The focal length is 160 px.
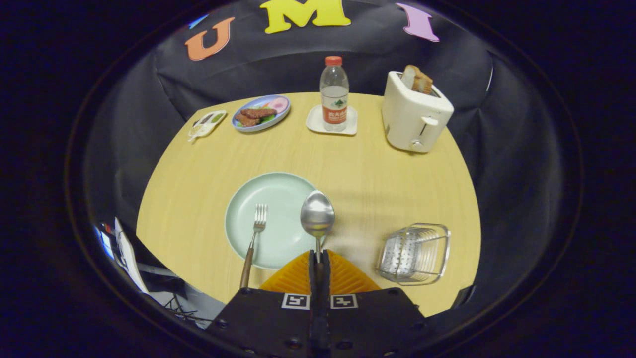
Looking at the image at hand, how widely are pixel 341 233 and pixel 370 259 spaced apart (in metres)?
0.079

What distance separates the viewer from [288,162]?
0.372 m

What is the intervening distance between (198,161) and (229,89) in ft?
1.662

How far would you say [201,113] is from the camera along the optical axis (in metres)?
0.578

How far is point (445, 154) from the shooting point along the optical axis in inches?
14.25

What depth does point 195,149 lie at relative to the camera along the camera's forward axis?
0.437 m

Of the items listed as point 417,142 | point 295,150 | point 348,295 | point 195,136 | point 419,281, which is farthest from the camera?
point 195,136

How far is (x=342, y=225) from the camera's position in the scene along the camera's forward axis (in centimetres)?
28.6

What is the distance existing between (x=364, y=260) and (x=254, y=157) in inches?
14.60

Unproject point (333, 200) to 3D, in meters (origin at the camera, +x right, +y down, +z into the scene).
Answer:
(0.021, 0.042, 0.314)

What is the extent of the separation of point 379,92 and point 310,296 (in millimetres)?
792

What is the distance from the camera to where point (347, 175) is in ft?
1.128

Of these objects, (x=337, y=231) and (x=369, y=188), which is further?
(x=369, y=188)

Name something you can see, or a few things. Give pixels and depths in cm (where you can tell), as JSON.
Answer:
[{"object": "small tray", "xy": [316, 124], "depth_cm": 43.2}, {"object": "toaster", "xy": [415, 117], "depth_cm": 26.0}, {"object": "fork", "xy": [254, 238], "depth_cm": 26.1}, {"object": "wire cutlery holder", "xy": [415, 253]}, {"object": "worktop", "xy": [377, 174], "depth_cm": 34.1}, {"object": "plate", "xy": [278, 208], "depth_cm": 30.6}]

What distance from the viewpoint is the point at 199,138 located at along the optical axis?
46.5 cm

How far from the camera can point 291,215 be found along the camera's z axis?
0.298m

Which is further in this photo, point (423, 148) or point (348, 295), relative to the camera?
point (423, 148)

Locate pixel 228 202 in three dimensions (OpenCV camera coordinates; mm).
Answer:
(-219, 55, 323)
